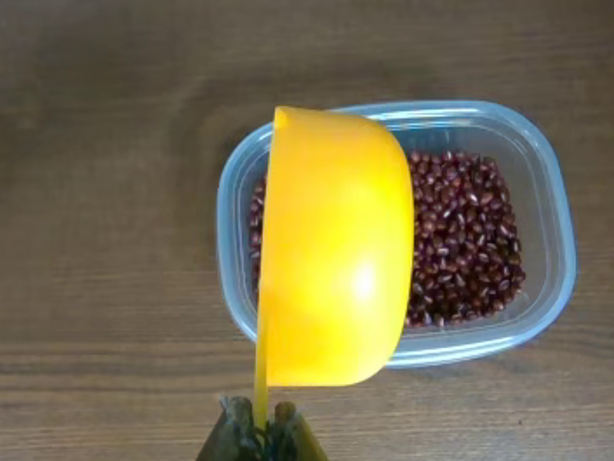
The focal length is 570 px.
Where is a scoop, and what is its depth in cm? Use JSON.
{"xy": [338, 207], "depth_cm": 9.6}
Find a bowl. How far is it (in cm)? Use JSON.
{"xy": [480, 127], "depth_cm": 27.2}
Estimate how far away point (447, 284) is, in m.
0.286
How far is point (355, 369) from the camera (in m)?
0.100
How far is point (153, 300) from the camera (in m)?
0.332
